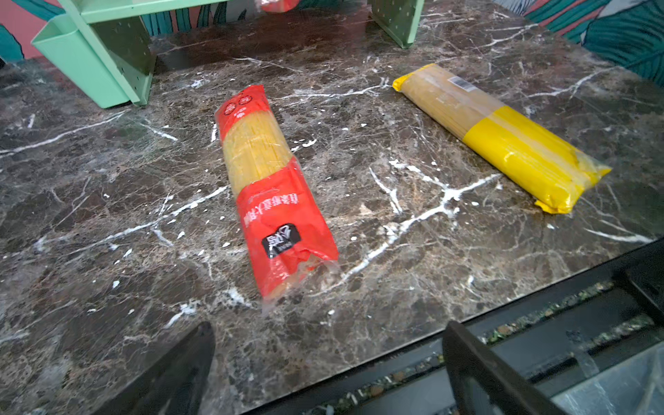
need to line the fingers up with the yellow-ended pack located at (552, 169), which way, left or right?
[A] right
[B] left
[A]
If the hand keeps moving straight where it points, how far until the fingertips are level with the red-ended pack located at (284, 227)?
[A] 11.7 centimeters
[B] 22.5 centimeters
[A]
If I wanted my jaws lined up with the red-ended pack located at (284, 227), how far would I slide sideways?
[A] 3.4 centimeters to the right
[B] 3.4 centimeters to the left
[B]
how far ahead along the gripper direction is the yellow-ended pack located at (552, 169)
[A] 10.3 centimeters
[B] 17.1 centimeters
[B]
